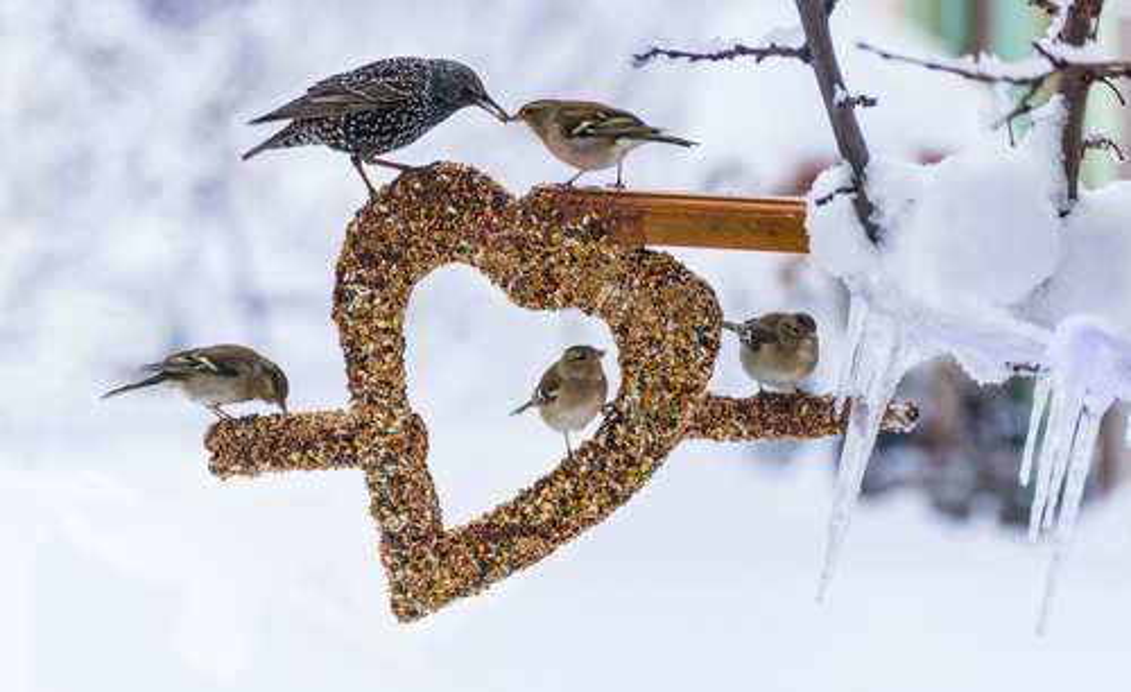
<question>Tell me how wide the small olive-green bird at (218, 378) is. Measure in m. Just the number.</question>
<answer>0.066</answer>
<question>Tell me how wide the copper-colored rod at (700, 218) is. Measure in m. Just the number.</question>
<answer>0.037</answer>
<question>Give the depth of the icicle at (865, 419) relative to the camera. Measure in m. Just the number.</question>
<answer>0.912</answer>
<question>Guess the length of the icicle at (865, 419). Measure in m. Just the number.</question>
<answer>0.203</answer>
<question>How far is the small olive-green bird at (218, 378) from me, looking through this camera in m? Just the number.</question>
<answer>1.159</answer>
